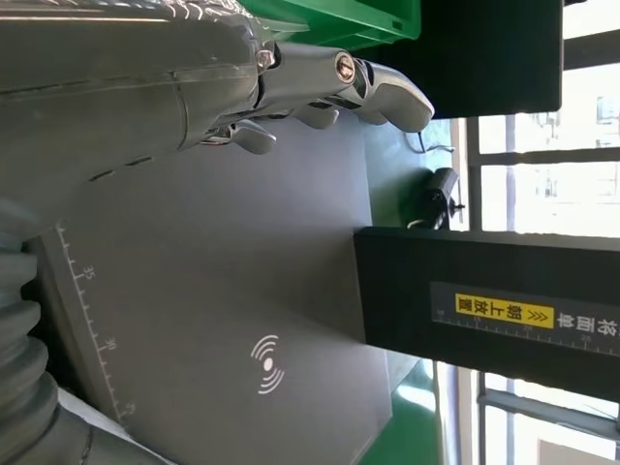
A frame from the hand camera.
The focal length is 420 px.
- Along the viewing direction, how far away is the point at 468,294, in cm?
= 38.2
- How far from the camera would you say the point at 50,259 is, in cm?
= 20.0
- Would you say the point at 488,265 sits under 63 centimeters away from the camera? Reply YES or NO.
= YES.
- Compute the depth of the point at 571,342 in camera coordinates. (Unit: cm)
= 34.9
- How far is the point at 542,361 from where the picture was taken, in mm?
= 367
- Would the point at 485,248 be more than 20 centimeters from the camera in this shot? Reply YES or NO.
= YES.
